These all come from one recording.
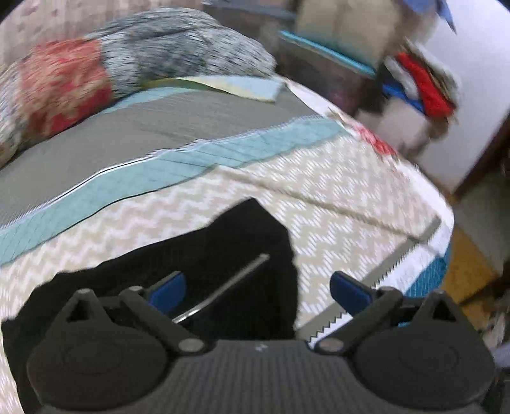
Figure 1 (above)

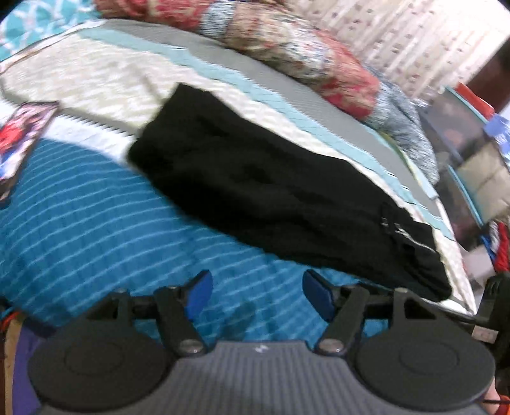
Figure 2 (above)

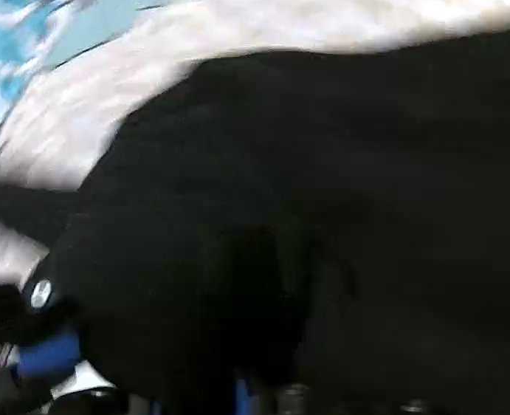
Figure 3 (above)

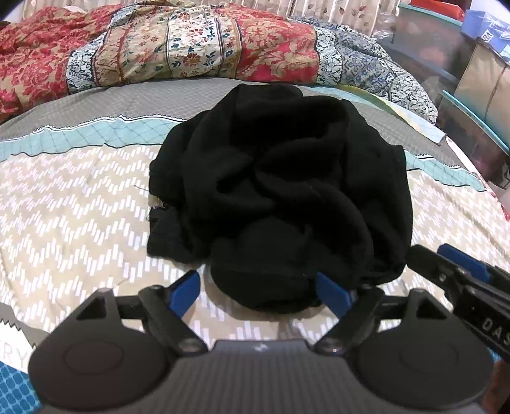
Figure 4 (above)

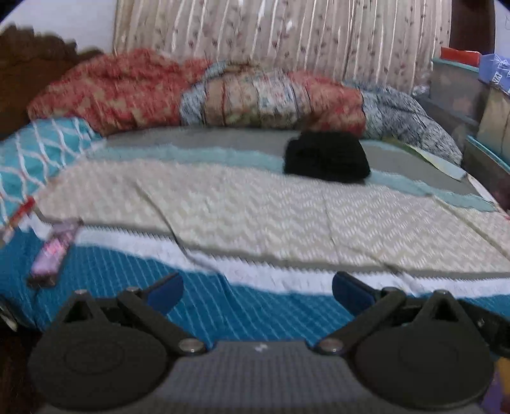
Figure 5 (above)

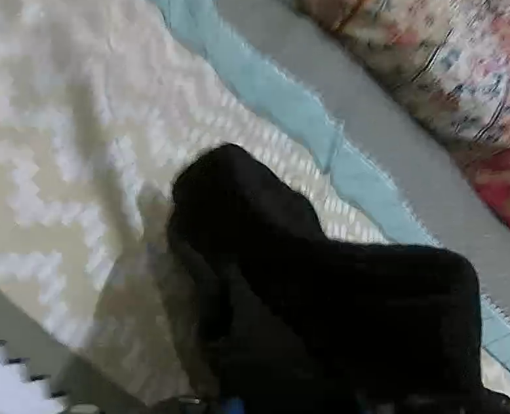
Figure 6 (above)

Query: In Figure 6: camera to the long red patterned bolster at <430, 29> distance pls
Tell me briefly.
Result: I'd estimate 0.557 meters.
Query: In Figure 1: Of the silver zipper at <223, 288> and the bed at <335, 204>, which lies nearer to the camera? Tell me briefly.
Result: The closer one is the silver zipper.
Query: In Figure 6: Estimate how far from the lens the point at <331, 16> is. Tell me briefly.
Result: Maybe 0.550 meters.
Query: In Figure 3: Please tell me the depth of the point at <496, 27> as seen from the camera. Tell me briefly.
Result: About 0.186 meters from the camera.
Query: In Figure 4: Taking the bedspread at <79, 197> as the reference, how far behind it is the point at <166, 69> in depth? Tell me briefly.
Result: It's 0.214 meters deeper.
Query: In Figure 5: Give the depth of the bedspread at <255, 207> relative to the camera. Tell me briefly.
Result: 0.425 meters from the camera.
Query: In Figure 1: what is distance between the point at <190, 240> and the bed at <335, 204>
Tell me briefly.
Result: That's roughly 0.216 meters.
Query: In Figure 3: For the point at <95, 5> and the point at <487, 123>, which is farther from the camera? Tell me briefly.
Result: Probably the point at <95, 5>.
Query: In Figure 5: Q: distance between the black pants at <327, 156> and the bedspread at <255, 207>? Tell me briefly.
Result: Roughly 0.220 meters in a straight line.
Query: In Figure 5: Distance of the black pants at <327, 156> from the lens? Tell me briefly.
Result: 0.513 meters or so.
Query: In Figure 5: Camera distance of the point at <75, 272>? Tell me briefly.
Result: 0.256 meters or so.
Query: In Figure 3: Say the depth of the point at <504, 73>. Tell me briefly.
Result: 0.172 meters or so.
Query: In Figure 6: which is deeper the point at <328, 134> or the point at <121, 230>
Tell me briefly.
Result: The point at <328, 134>, it's more distant.
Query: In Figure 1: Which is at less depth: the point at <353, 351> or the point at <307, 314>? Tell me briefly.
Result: The point at <353, 351> is in front.
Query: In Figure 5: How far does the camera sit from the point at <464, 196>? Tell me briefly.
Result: Maybe 0.532 meters.
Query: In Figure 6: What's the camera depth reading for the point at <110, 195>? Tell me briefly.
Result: 0.211 meters, roughly.
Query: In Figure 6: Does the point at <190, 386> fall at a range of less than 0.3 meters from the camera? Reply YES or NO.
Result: YES
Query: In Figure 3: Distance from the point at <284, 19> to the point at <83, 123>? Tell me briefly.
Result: They're about 0.202 meters apart.
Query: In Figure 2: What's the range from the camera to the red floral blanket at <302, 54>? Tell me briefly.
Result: The depth is 0.574 meters.
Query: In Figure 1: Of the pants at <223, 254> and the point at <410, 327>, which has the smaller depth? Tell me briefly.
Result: The point at <410, 327>.
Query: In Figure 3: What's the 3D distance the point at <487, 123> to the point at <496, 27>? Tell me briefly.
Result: It's about 0.045 meters.
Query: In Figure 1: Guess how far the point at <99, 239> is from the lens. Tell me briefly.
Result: The point at <99, 239> sits about 0.264 meters away.
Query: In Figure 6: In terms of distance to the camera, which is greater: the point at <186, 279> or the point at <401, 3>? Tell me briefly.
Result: It would be the point at <401, 3>.
